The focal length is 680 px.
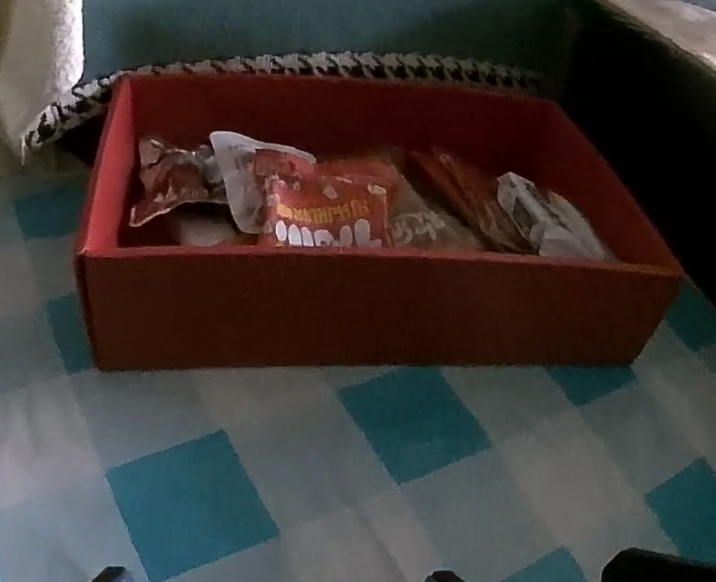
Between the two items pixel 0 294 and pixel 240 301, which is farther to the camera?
pixel 0 294

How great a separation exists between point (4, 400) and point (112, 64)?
0.21 metres

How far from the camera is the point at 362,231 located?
12.92 inches

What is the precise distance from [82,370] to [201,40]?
0.22m

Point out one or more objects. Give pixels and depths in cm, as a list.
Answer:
- shallow red cardboard box (364, 317): 29.9 cm
- blue-and-white checked cloth (56, 484): 24.6 cm

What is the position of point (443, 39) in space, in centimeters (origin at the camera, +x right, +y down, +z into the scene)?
(6.3, -17.9, 45.4)

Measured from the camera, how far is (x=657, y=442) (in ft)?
1.05

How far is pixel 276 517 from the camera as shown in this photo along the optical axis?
0.834 ft

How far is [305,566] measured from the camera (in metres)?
0.24

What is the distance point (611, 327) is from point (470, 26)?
249mm

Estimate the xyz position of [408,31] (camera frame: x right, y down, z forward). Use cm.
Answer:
(3.8, -17.9, 43.9)

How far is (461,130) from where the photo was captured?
443mm

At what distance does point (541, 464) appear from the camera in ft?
0.97

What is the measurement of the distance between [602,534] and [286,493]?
0.467ft

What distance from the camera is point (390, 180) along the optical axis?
1.186 feet

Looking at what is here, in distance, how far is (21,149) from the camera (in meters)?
0.35

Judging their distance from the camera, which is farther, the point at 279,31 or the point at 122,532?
the point at 279,31

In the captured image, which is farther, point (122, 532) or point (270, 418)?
point (270, 418)
